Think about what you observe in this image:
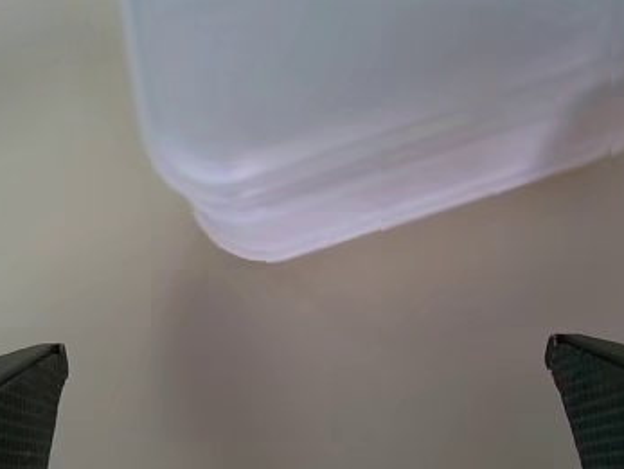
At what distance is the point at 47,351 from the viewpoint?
9.1 centimetres

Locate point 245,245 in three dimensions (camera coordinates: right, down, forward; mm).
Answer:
(-12, 2, 126)

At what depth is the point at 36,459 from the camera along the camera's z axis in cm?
8.3

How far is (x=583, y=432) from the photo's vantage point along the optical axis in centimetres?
9.4

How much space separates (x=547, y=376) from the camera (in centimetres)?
11.1

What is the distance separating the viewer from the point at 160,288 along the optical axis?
0.135 m

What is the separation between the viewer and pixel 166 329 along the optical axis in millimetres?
130

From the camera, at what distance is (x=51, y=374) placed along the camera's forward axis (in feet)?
0.296

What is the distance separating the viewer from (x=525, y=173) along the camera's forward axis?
12.7 centimetres

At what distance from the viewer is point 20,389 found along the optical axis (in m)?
0.078
